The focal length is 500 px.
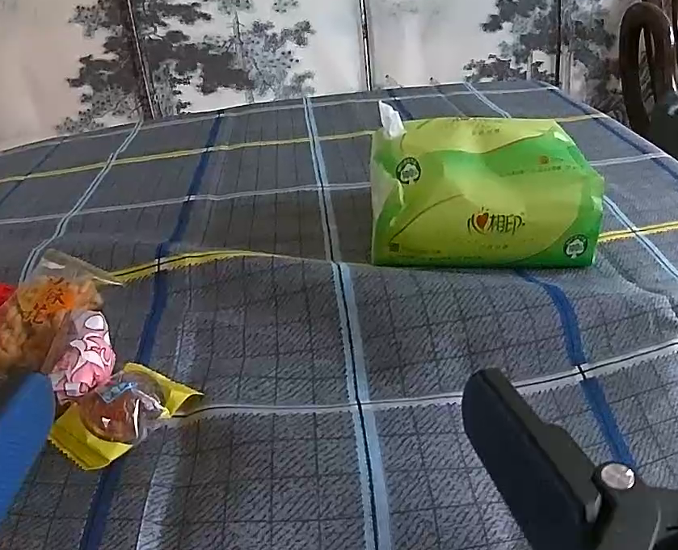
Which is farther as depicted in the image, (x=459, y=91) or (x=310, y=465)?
(x=459, y=91)

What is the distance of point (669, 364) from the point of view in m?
0.201

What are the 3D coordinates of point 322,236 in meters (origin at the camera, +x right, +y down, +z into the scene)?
(-0.010, -0.025, 0.319)

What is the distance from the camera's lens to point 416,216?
0.263 m

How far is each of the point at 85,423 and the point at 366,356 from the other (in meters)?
0.126

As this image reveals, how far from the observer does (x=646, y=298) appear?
0.772 feet

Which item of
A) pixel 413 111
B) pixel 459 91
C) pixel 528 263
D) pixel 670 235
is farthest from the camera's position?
pixel 459 91

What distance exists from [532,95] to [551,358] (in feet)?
1.458

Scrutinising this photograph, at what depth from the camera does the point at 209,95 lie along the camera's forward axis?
998 mm

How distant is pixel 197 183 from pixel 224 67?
689mm

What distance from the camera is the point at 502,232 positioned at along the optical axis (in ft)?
0.849

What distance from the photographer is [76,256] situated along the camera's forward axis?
307 mm

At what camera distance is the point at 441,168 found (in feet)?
0.866

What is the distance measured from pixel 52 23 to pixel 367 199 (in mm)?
912

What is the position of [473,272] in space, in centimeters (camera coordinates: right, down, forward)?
(7.5, 0.0, 27.1)

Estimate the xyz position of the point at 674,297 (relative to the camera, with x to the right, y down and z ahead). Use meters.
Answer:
(0.193, 0.018, 0.236)

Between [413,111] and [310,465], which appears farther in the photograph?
[413,111]

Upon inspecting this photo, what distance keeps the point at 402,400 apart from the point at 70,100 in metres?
1.052

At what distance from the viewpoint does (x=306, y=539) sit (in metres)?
0.154

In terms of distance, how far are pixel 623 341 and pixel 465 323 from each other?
8.4 centimetres

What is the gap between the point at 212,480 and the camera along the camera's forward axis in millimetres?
174

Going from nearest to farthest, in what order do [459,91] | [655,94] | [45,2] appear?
[459,91], [45,2], [655,94]
